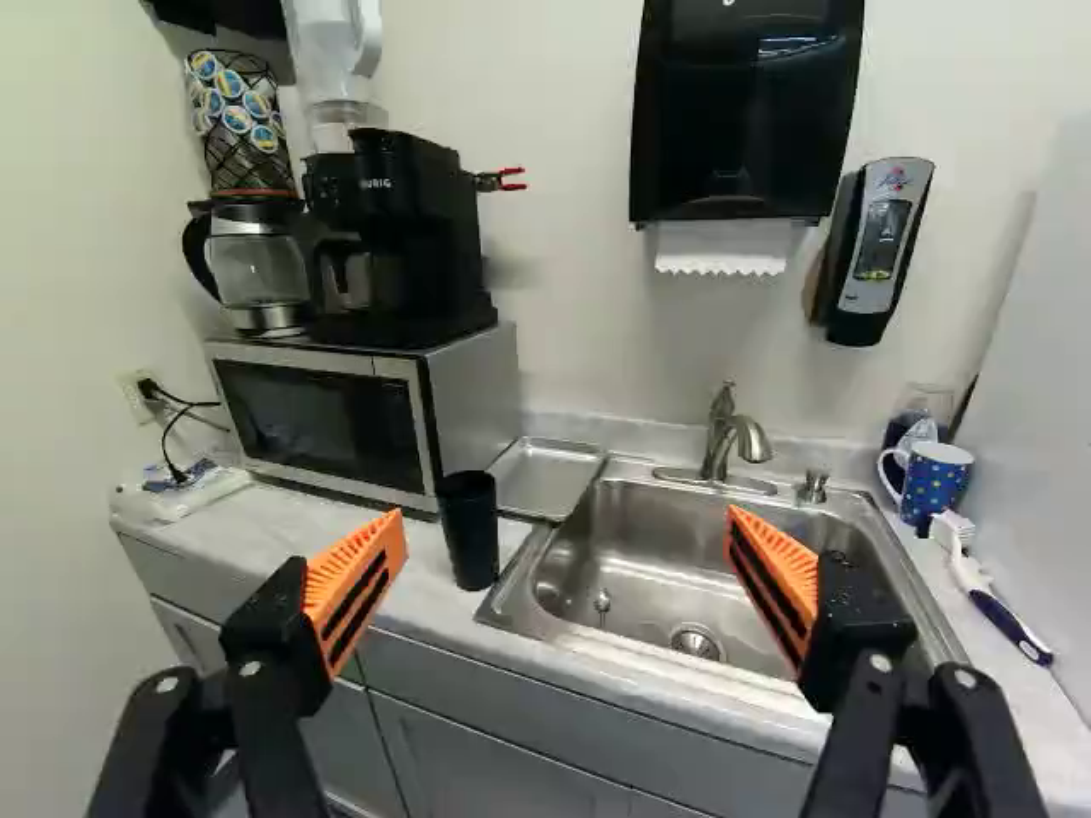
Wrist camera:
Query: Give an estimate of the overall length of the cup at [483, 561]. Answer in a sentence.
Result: It comes to about 0.178 m.
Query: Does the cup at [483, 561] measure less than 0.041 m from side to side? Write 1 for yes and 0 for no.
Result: 0
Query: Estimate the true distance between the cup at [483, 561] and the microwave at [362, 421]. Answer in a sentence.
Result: They're about 0.340 m apart.
